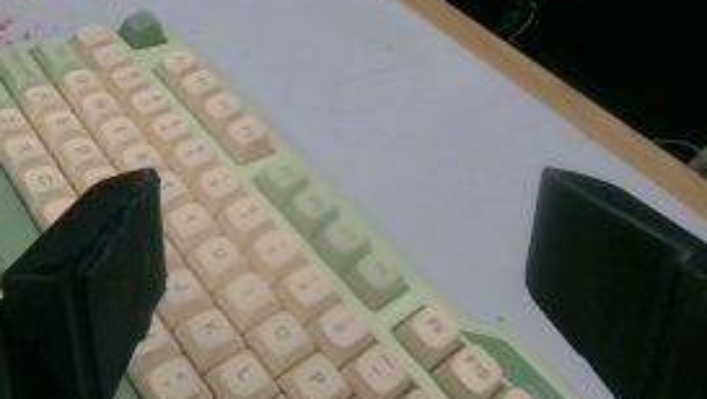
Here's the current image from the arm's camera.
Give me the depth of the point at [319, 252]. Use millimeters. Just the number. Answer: 217
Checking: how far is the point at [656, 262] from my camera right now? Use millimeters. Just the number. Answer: 78
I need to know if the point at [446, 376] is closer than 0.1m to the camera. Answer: no
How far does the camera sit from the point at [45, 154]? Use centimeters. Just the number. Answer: 21.0
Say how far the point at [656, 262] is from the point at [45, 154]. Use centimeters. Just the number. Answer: 20.9
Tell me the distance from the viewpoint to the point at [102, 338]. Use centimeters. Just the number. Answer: 7.0
